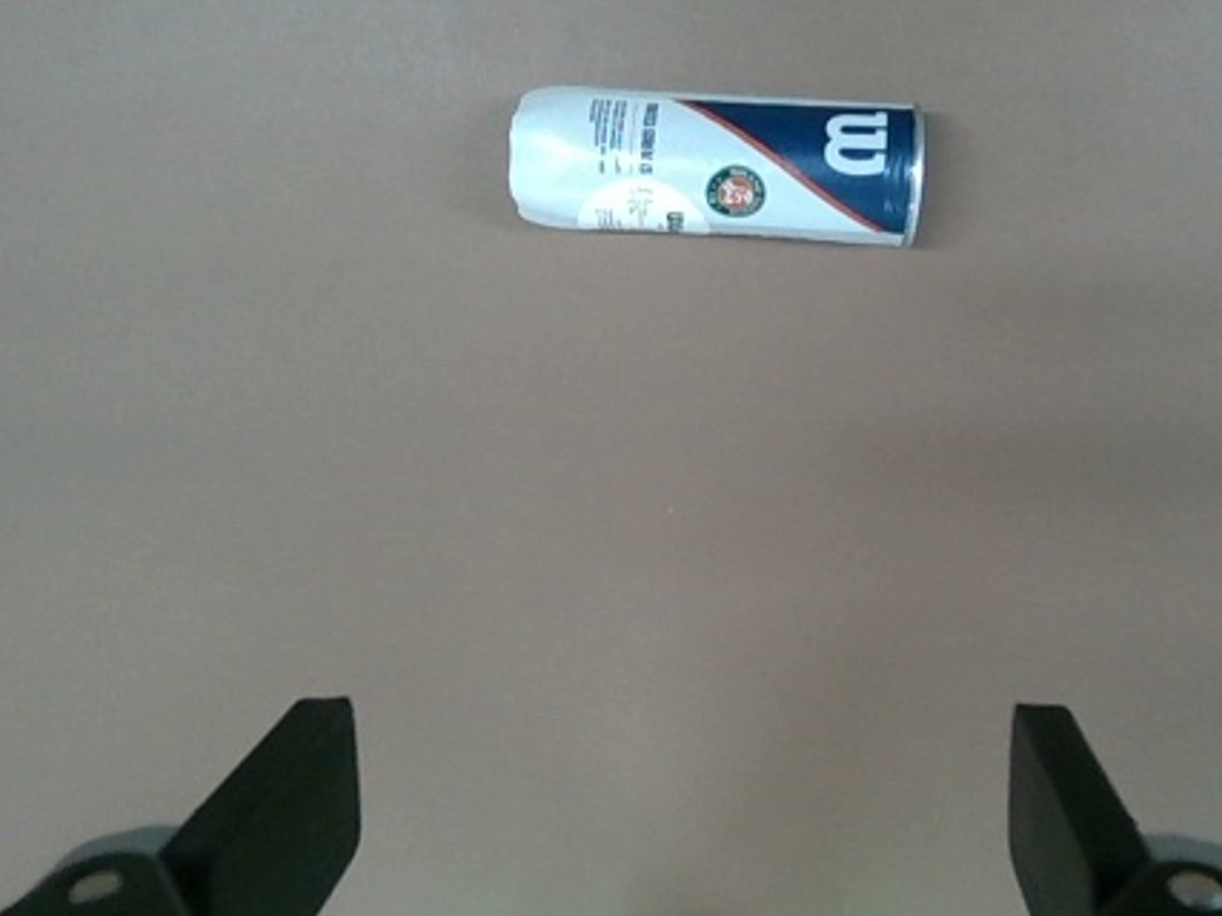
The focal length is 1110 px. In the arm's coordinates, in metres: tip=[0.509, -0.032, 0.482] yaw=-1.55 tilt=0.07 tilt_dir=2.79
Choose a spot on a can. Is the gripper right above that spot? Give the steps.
Can: at (714, 167)
Where the gripper would land: (757, 330)
Offset right in the image: about -0.018 m
Offset up in the image: about 0.092 m
Image right, in the arm's axes = (cos(yaw), sin(yaw)) = (cos(-1.55), sin(-1.55)) = (0.021, -1.000)
Image up, in the arm's axes = (-sin(yaw), cos(yaw)) = (1.000, 0.021)
Move = offset right * image right + offset up * image up = -0.018 * (0.021, -1.000) + 0.092 * (1.000, 0.021) = (0.092, 0.020) m
New position = tip + move = (0.509, -0.032) + (0.092, 0.020) = (0.601, -0.012) m
Length of the move = sqrt(0.092^2 + 0.020^2) = 0.094 m
Lined up (within 0.02 m)? 0.094 >= 0.02, so no
